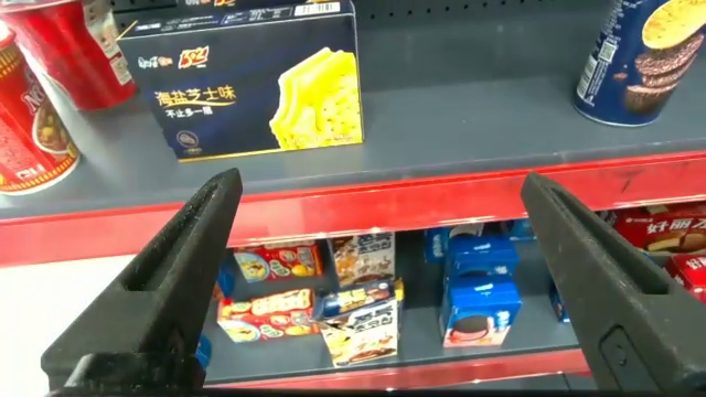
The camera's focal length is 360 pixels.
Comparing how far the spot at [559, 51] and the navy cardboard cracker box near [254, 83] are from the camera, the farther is the spot at [559, 51].
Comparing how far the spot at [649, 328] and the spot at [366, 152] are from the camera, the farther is the spot at [366, 152].
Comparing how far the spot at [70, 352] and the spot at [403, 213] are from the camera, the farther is the spot at [403, 213].
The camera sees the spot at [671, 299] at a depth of 75 millimeters.
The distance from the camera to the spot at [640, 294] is 76 millimeters.
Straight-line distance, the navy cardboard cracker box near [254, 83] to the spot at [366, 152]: 100 millimeters.
